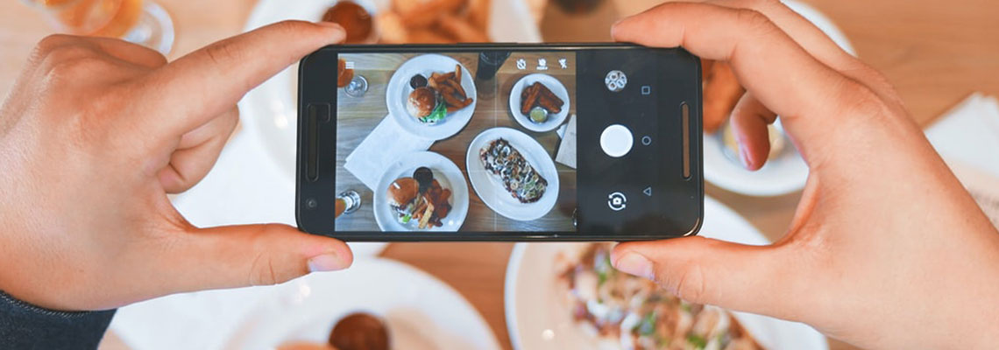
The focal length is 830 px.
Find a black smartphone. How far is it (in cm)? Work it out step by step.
Location: (499, 143)
Endpoints: (299, 143), (700, 143)
Size in the image = 700 - 299 = 401 px
Real size ≈ 15.5 cm
Depth = focal length × real size / size in the image = 830 × 15.5 / 401 = 32.1 cm
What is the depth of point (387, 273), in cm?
40.4
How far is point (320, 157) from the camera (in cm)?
31.9
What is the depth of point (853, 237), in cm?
29.8
